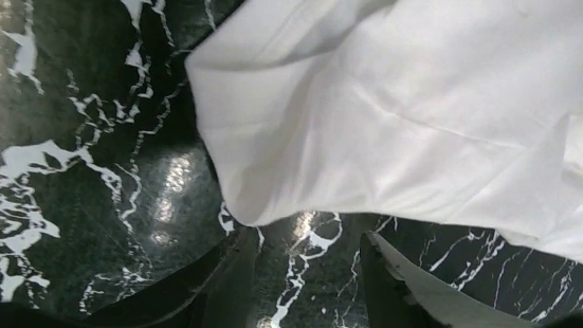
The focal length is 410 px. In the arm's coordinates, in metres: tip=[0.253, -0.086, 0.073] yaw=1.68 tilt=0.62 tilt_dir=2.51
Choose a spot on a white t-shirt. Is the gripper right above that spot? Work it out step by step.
White t-shirt: at (476, 97)
Spot straight below the gripper: (266, 193)
Error right in the image ≈ 0.117 m
Error up in the image ≈ 0.034 m
Image right, in the arm's axes = (cos(yaw), sin(yaw)) = (cos(1.68), sin(1.68)) = (-0.109, 0.994)
Image up, in the arm's axes = (-sin(yaw), cos(yaw)) = (-0.994, -0.109)
Move = error right × image right + error up × image up = 0.117 × (-0.109, 0.994) + 0.034 × (-0.994, -0.109) = (-0.047, 0.113) m
New position = tip + move = (0.253, -0.086) + (-0.047, 0.113) = (0.206, 0.027) m
Length of the move = √((-0.047)² + 0.113²) = 0.122 m
Lined up (within 0.02 m)? 0.122 ≥ 0.02, so no
